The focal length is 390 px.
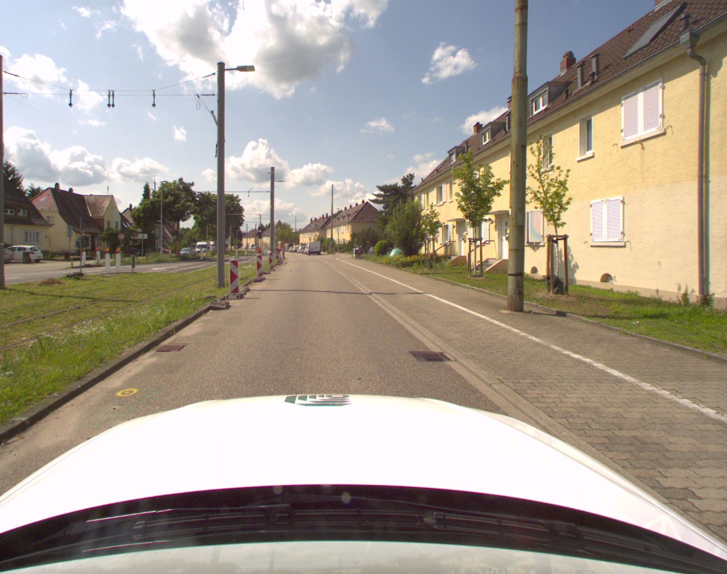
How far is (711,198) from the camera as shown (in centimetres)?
1017

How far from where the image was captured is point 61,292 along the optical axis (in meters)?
13.3

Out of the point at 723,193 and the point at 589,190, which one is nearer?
the point at 723,193

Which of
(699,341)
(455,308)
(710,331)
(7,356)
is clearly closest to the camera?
(7,356)

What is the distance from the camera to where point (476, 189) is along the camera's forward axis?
16003 millimetres

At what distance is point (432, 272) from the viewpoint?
18997 millimetres

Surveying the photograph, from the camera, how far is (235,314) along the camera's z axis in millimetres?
8788

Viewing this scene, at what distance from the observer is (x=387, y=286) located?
577 inches

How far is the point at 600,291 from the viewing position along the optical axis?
41.9 feet

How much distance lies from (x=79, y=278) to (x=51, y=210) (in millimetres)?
39216

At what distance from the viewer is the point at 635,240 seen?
12.4m

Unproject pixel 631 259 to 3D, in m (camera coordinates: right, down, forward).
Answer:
(7.60, -0.87, 12.58)

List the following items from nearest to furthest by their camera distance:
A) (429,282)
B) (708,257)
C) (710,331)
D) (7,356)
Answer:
1. (7,356)
2. (710,331)
3. (708,257)
4. (429,282)

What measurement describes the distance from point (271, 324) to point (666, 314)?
774 cm

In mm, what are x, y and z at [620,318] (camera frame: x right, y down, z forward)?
(5019, 563, 8771)

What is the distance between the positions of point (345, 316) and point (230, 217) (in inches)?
2814

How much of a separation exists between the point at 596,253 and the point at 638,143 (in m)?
3.55

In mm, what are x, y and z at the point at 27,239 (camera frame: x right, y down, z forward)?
(-36075, -4868, 37534)

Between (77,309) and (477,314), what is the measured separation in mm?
10173

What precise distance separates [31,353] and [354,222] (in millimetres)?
72530

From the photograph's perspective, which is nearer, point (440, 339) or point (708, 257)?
point (440, 339)

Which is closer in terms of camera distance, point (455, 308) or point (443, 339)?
point (443, 339)

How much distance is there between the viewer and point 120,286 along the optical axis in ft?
50.1
